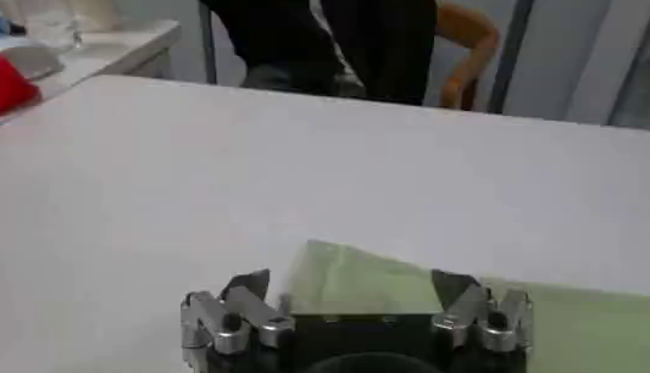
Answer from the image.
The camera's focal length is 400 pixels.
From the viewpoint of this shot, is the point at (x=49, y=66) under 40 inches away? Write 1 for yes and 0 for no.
1
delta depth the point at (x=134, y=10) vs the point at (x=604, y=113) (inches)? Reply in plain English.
It's 12.6 inches deeper.
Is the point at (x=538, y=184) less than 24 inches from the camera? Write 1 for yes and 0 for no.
1
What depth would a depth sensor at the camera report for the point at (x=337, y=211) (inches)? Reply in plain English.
Around 11.9 inches.
